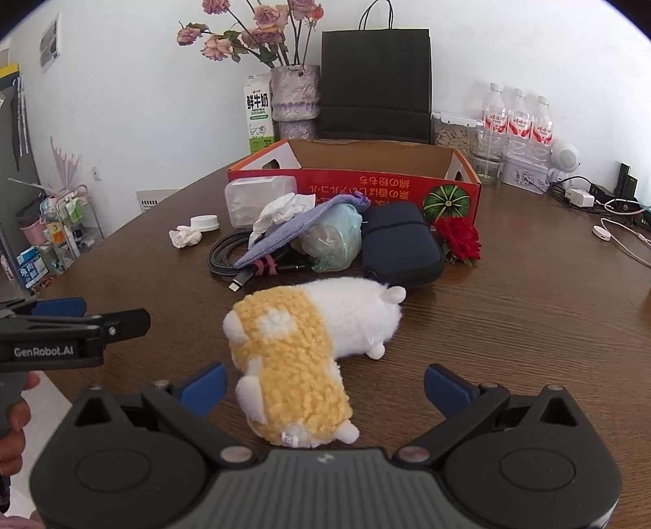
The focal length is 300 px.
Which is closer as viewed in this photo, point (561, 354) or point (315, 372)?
point (315, 372)

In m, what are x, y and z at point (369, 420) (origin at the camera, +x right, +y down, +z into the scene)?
(0.027, 0.080, 0.178)

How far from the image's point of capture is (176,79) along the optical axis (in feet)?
2.545

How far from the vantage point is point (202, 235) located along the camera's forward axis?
38.2cm

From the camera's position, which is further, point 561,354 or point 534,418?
point 561,354

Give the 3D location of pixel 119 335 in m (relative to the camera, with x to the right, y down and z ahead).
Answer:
(-0.123, 0.024, 0.147)

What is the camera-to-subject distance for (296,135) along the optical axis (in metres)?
0.694

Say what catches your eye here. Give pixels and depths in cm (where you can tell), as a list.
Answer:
- box [366, 191]
- plush [309, 350]: 16.2 cm

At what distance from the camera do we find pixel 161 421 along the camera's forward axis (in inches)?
2.66

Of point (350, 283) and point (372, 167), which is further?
point (372, 167)

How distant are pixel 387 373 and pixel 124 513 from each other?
191 millimetres

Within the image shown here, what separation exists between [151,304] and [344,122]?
0.588 meters

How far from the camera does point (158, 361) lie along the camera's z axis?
219 mm

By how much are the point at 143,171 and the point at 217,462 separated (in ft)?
4.682

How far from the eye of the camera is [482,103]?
544 mm

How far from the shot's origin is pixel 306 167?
0.567 meters

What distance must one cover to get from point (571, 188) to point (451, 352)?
0.690 m

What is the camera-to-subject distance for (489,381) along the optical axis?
0.630ft
